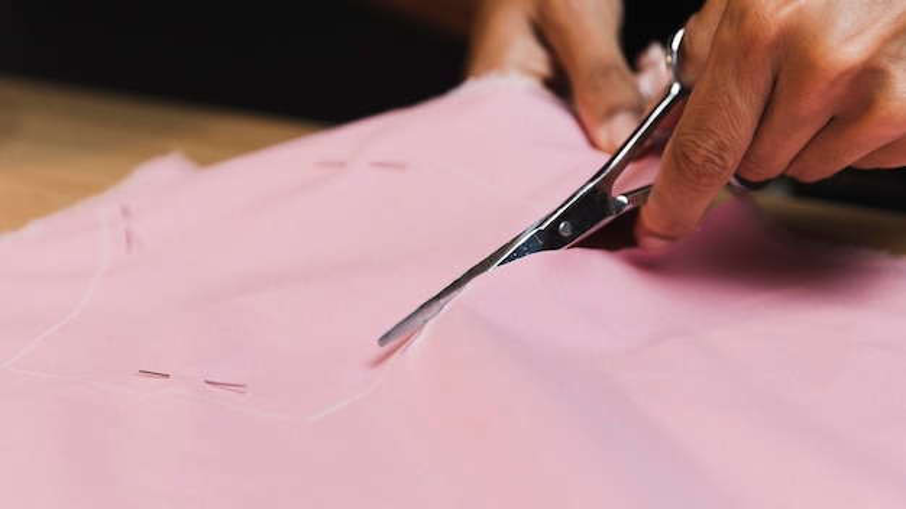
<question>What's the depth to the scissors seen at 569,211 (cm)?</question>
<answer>49.3 cm.</answer>
